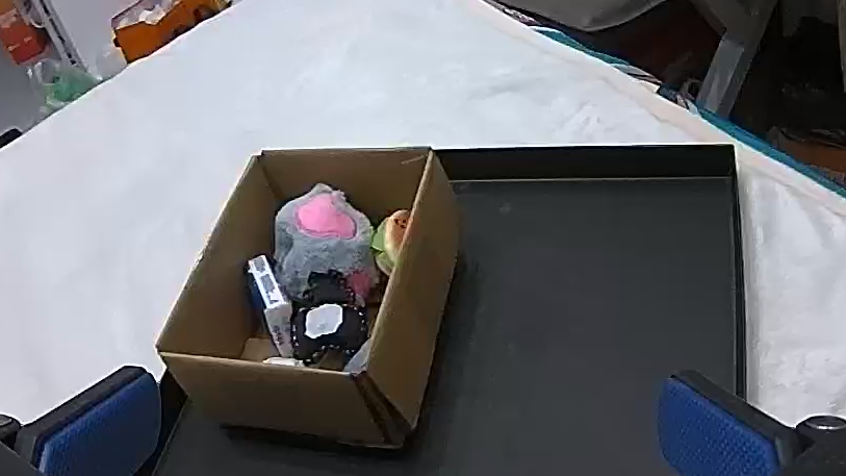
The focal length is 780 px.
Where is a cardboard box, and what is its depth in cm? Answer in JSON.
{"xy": [360, 414], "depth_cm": 45.8}
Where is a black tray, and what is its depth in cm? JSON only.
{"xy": [603, 269], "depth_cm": 57.0}
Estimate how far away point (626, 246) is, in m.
0.579
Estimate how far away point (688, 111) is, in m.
0.658
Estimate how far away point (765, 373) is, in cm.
46.1
